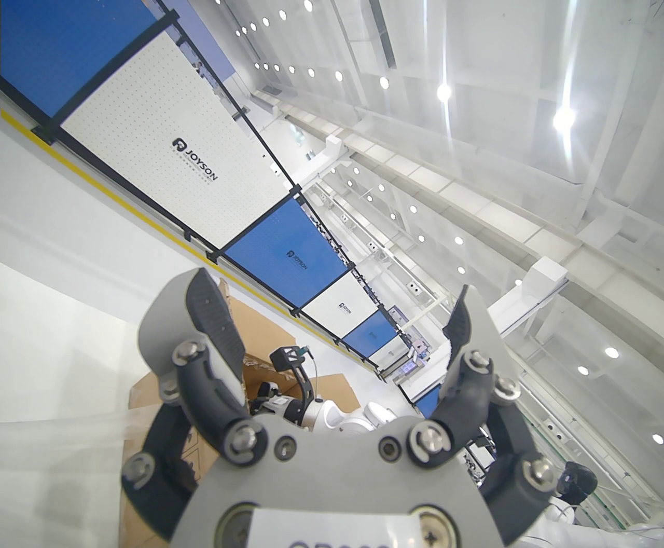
Of point x=472, y=162 and point x=205, y=186, the one sitting further away is point x=472, y=162.
Relative to the camera, point x=411, y=317 sits at a depth of 8.76m.
Straight-line distance, point x=205, y=186 to point x=472, y=162: 9.12m.
